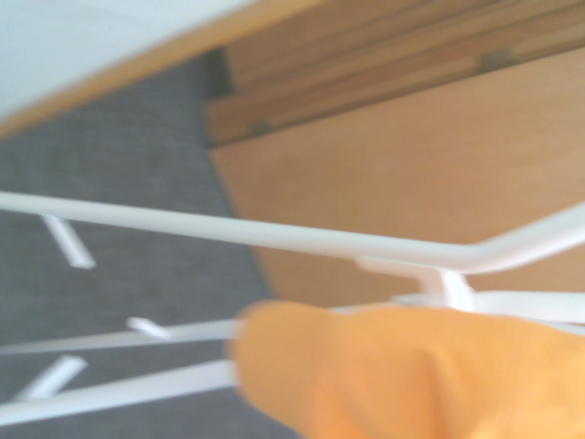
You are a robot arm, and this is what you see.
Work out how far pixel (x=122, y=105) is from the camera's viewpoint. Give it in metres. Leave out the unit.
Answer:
1.91
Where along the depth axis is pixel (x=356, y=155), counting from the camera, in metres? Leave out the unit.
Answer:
1.78
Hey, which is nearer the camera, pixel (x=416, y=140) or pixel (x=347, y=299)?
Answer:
pixel (x=416, y=140)
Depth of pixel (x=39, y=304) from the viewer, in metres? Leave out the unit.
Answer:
1.56
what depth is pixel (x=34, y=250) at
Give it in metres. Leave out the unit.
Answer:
1.57
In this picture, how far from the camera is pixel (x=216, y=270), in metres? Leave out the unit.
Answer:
2.14
